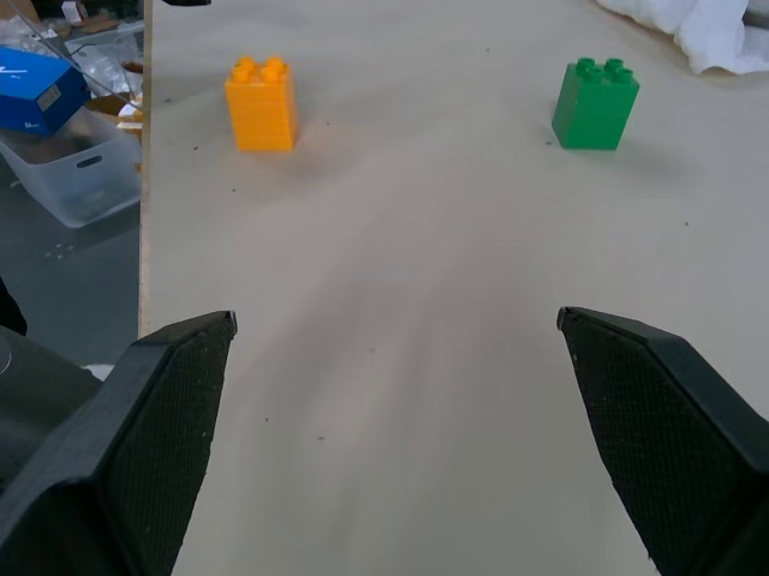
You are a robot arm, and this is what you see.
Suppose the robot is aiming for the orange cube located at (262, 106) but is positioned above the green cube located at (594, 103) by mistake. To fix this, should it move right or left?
left
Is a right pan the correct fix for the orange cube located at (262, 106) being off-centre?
no
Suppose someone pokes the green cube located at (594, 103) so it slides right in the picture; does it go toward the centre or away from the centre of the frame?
away from the centre
